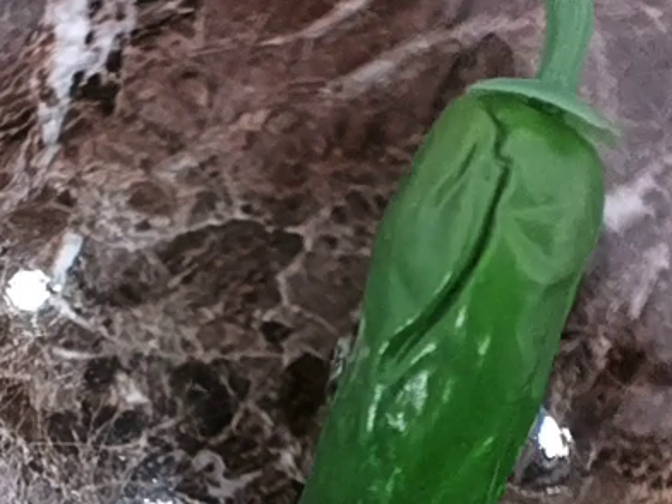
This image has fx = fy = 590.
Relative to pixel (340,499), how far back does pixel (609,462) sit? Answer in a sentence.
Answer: From the camera, pixel (609,462) is more distant than pixel (340,499) by 0.8 in.
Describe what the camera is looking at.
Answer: A green pepper lies on a dark brown, marble-patterned surface with pale veins. It is on the right side of the view, with its stem at the top and its lower end cut off by the bottom edge of the photo. A few bright reflections of light show on the surface.
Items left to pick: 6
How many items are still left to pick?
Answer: 6 items
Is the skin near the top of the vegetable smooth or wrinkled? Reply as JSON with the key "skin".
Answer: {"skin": "wrinkled"}
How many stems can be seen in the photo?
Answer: One stem
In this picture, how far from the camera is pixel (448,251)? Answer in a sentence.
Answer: The camera sees pixel (448,251) at a depth of 2.6 in.
